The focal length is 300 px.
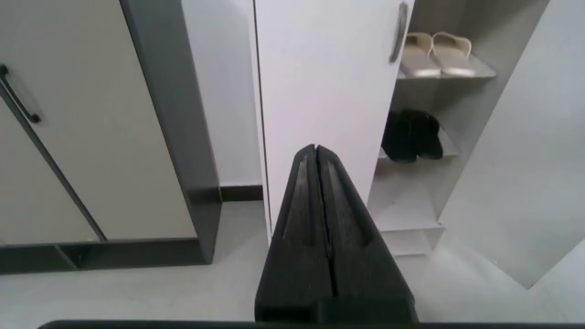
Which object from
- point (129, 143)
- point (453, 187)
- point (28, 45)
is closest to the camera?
point (28, 45)

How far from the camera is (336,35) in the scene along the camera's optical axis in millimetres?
481

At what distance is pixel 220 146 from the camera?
91.6 centimetres

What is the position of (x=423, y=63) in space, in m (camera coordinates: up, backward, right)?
(0.209, -0.593, 0.263)

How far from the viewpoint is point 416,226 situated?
2.657ft

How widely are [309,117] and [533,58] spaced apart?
405 mm

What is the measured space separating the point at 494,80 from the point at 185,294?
0.895 meters

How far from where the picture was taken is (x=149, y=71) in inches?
19.78

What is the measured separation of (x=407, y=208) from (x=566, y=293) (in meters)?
0.498

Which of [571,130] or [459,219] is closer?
[571,130]

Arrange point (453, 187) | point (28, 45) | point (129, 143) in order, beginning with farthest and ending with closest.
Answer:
1. point (453, 187)
2. point (129, 143)
3. point (28, 45)

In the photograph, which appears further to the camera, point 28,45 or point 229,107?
point 229,107

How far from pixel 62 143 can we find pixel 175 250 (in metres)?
0.417

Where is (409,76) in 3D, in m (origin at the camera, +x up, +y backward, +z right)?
(0.182, -0.588, 0.233)

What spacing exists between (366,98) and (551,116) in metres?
0.324

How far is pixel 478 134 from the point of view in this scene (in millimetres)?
655

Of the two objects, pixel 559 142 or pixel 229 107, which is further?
pixel 229 107

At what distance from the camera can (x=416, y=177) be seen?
3.048ft

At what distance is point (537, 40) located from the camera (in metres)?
0.508

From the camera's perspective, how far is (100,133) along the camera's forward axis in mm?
564

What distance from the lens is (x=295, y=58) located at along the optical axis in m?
0.499

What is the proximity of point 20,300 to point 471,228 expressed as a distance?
1187 millimetres

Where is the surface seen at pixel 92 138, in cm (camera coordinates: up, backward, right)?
(5.8, -56.9, -38.2)
